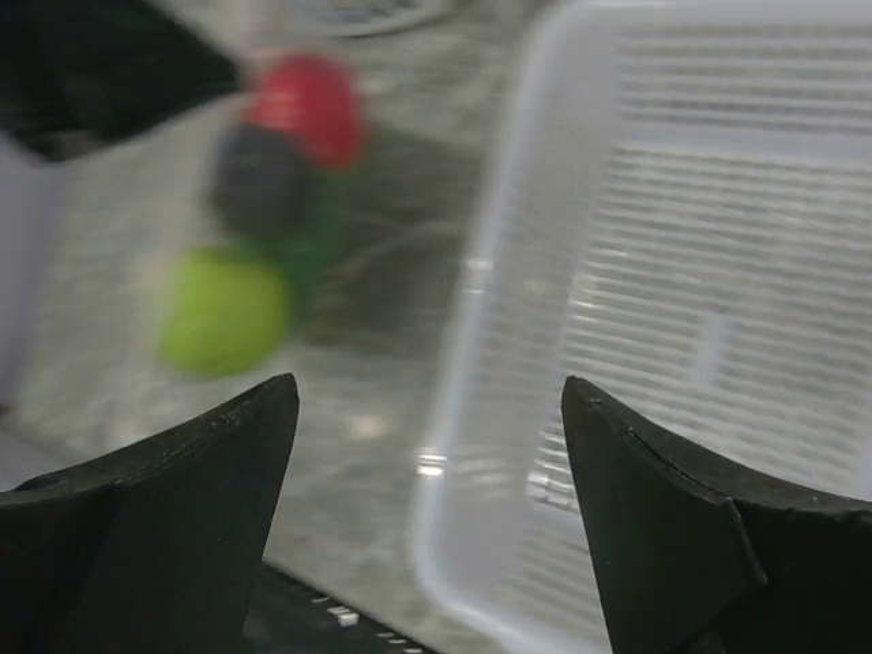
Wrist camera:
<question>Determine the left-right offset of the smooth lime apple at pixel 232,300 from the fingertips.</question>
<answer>left: 0.11 metres</answer>
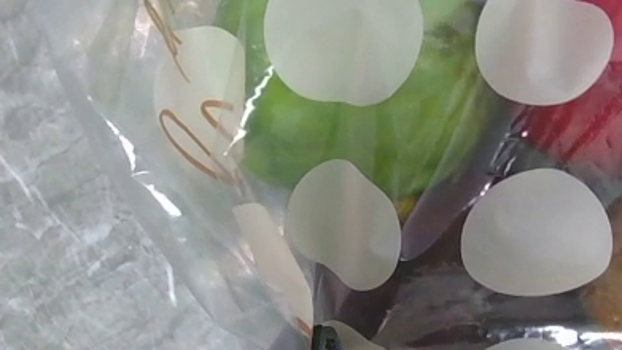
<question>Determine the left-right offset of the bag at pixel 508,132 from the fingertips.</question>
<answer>right: 0.04 metres</answer>
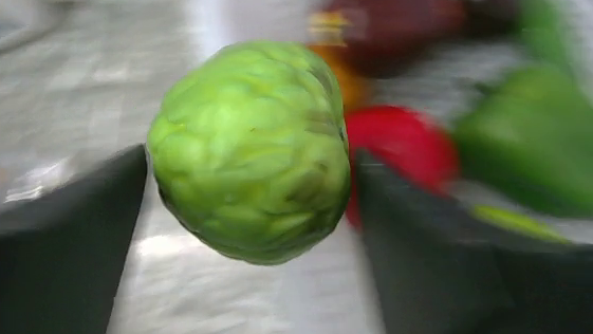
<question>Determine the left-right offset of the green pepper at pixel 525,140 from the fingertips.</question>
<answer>right: 0.14 metres</answer>
